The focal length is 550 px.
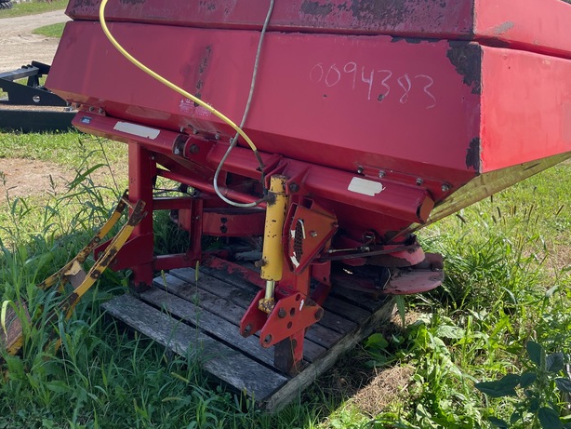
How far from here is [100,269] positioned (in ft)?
9.22

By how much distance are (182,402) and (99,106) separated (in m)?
1.59

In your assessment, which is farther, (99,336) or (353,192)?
(99,336)

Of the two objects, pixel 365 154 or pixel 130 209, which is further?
pixel 130 209

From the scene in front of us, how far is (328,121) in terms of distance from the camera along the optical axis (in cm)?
201

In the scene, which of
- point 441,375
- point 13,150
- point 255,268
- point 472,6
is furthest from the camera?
point 13,150

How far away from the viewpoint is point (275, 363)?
257cm

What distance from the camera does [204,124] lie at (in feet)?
7.99

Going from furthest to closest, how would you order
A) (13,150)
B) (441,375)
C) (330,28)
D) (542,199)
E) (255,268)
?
(13,150)
(542,199)
(255,268)
(441,375)
(330,28)

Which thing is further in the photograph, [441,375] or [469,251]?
[469,251]

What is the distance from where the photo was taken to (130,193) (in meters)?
3.05

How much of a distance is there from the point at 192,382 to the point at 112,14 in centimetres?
187

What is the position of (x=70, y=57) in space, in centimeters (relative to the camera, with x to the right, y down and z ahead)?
(-116, -84, 297)

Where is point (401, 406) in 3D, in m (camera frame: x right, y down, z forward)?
(0.52, 0.87, 2.51)

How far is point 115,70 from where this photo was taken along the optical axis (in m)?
2.74

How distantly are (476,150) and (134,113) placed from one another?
176 cm

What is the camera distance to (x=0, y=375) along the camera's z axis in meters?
2.58

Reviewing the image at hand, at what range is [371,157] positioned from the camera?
195cm

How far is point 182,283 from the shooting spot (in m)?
3.34

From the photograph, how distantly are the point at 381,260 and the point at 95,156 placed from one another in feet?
14.6

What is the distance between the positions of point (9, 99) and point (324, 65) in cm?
658

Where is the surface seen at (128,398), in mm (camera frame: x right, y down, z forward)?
(-698, 821, 2493)

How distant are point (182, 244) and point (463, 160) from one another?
2.57 metres
